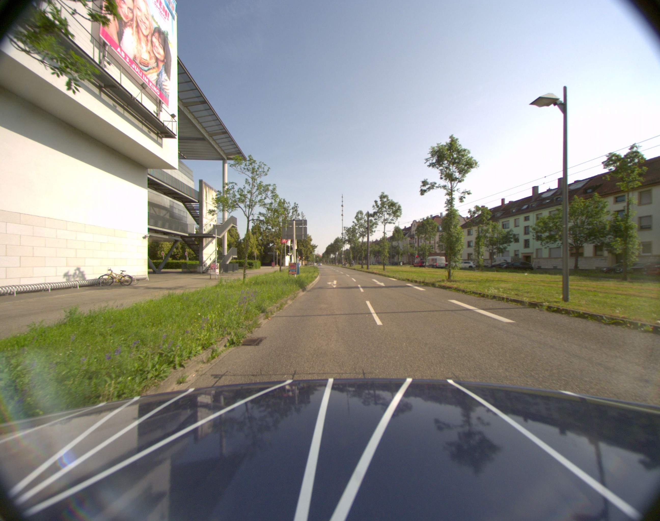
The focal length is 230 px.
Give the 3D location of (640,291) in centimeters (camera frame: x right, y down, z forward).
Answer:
(1300, 122, 976)

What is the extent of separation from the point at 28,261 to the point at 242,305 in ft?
38.8

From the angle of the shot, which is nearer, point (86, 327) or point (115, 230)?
point (86, 327)

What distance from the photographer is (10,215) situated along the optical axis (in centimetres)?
959

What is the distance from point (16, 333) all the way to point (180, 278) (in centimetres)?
1615

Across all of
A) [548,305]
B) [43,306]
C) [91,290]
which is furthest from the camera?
[91,290]

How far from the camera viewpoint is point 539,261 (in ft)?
135

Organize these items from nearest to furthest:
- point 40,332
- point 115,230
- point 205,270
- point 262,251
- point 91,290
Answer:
point 40,332 < point 91,290 < point 115,230 < point 205,270 < point 262,251

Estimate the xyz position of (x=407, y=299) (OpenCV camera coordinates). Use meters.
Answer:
(3.16, 1.50, 9.59)

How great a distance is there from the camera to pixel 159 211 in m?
24.2

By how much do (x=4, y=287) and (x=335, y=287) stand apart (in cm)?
1434

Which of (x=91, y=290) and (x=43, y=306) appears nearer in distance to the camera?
(x=43, y=306)

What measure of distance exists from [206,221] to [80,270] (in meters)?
15.3

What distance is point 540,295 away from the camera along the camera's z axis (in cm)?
851

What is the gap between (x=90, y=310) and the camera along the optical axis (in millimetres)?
7547

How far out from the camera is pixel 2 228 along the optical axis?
30.7 feet

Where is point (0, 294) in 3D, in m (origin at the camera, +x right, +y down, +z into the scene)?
(-13.10, 1.26, 9.18)

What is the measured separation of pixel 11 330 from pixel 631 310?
15.4 metres

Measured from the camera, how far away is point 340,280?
62.0 ft

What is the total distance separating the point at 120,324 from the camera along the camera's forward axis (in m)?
5.15

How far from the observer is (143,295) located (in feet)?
35.6

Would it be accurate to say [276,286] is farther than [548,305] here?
Yes

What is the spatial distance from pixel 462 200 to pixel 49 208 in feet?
70.2
